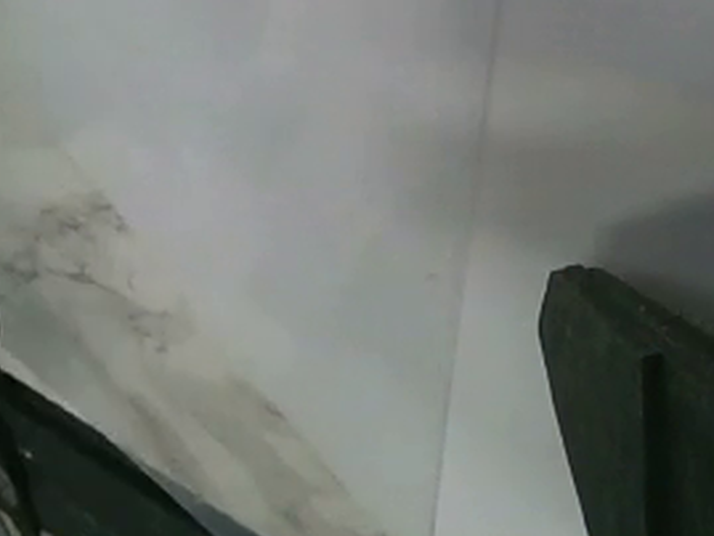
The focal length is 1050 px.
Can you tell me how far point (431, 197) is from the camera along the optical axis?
0.615 ft

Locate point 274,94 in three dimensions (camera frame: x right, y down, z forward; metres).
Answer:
(-0.017, -0.035, 0.206)

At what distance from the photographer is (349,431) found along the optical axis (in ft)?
0.836

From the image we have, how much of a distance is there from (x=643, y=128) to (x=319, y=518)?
178mm

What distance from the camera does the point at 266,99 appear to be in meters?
0.210

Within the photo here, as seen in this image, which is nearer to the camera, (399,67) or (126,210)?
(399,67)

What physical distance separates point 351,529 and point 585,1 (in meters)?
0.178

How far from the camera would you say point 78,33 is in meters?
0.254

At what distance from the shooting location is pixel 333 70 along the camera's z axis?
189 millimetres

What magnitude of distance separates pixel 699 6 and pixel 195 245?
0.162 meters

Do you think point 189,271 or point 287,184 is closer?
point 287,184

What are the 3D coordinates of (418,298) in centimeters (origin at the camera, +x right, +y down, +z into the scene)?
(1.2, 0.6, 20.6)

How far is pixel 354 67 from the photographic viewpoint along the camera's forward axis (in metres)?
0.184

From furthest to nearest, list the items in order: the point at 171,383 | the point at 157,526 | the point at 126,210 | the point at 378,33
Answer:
the point at 157,526 → the point at 171,383 → the point at 126,210 → the point at 378,33

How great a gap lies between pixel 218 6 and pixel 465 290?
0.075 meters

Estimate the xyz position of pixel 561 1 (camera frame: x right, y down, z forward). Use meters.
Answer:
(0.029, -0.038, 0.145)

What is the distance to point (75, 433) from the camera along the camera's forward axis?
0.434 meters

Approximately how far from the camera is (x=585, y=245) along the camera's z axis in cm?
16.6

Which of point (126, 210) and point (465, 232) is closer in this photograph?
point (465, 232)

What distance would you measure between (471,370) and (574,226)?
0.049 metres

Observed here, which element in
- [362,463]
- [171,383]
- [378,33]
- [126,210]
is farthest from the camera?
[171,383]

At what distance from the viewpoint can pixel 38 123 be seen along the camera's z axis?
29.7 centimetres

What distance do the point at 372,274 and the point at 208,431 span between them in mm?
128
